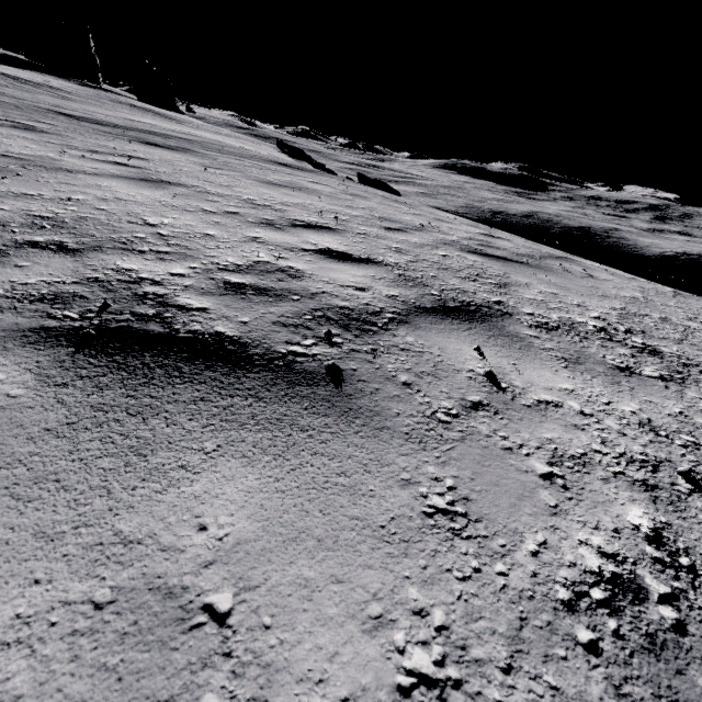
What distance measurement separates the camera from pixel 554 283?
3.74 metres

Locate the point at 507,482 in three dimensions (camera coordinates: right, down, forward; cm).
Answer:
(48, 40, 108)

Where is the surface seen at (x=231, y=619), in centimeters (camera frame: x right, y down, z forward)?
(-22, 50, 65)

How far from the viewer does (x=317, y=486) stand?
3.06 feet

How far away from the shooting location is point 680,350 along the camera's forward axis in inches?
102

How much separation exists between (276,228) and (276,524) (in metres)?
3.09

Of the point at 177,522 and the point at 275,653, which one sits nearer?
the point at 275,653

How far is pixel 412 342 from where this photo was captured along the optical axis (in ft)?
5.92

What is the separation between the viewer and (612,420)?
1.53 m

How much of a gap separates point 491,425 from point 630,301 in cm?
351

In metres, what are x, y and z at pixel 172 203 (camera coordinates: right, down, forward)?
(-1.76, -1.46, 3.47)

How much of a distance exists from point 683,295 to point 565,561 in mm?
5606

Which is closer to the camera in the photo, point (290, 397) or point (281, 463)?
point (281, 463)

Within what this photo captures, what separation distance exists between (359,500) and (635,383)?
6.03ft

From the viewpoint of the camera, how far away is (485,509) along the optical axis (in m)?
0.98

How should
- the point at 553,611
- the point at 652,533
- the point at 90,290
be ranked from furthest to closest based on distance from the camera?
the point at 90,290, the point at 652,533, the point at 553,611

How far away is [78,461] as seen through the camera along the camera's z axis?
0.86 meters

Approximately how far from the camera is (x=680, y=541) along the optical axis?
1.01 meters

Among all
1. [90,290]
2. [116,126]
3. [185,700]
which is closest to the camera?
[185,700]

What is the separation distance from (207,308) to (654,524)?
1.86 metres

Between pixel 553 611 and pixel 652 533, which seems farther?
pixel 652 533

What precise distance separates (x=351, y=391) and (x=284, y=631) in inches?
31.0

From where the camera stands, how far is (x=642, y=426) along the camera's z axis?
1534 millimetres
